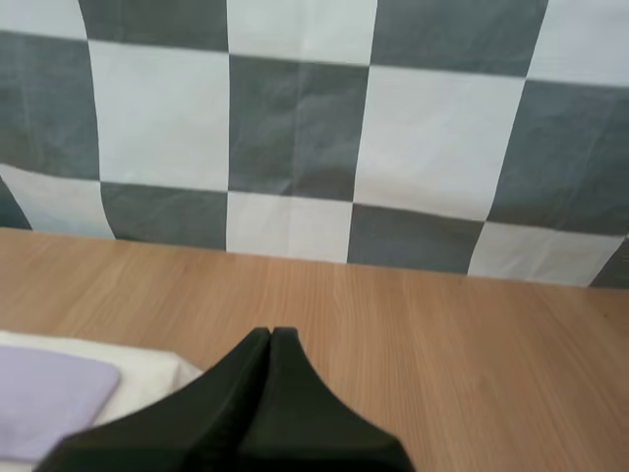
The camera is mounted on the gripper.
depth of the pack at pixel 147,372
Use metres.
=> 0.251 metres
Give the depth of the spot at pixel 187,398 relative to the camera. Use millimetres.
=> 69 millimetres
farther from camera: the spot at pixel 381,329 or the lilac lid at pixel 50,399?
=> The spot at pixel 381,329
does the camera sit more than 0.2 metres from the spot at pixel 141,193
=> Yes
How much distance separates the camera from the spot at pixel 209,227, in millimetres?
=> 482 millimetres
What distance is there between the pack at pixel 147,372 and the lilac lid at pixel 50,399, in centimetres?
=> 5.4 centimetres
